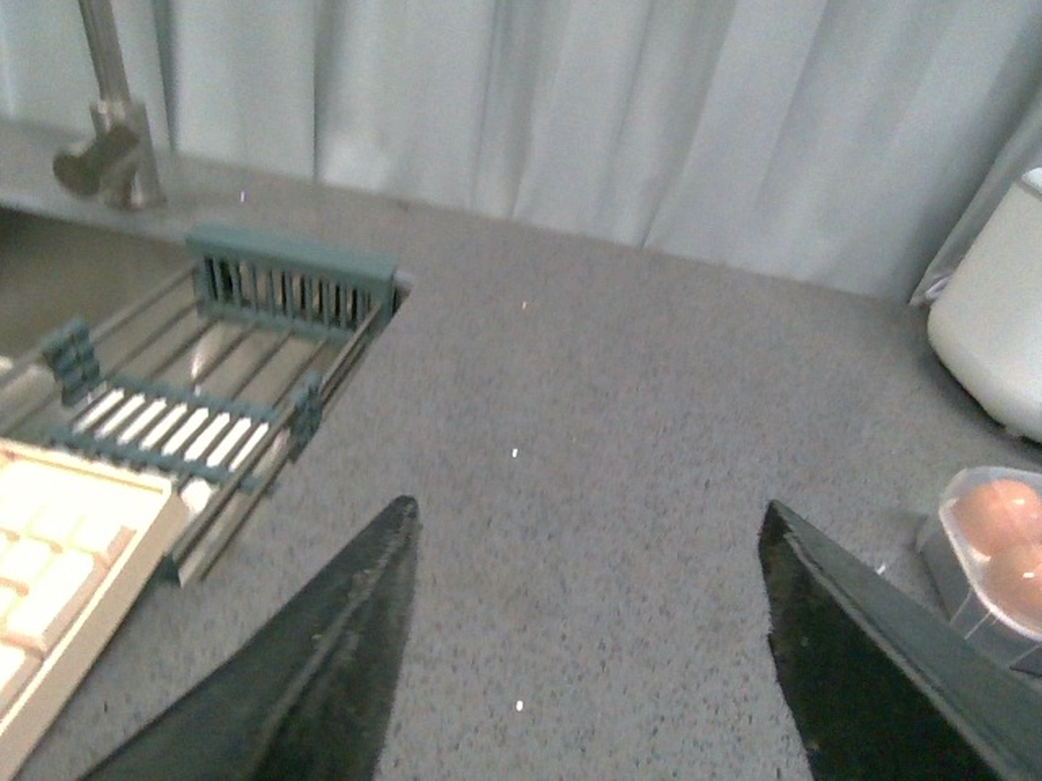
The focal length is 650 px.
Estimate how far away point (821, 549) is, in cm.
8.5
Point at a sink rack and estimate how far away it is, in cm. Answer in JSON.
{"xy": [204, 383], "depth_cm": 53.2}
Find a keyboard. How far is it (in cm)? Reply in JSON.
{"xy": [88, 527], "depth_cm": 26.6}
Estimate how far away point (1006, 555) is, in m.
0.33
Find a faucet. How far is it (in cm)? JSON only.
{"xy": [114, 166], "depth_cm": 55.3}
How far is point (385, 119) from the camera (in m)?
0.66
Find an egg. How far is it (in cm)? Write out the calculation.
Location: (997, 513)
Endpoints: (989, 481), (1009, 547)
Apparent size = √((1009 - 989)² + (547 - 481)²) = 69 px
Physical size ≈ 3.8 cm
Distance from the camera = focal length × physical size / apparent size = 650 × 3.8 / 69 = 35.8 cm
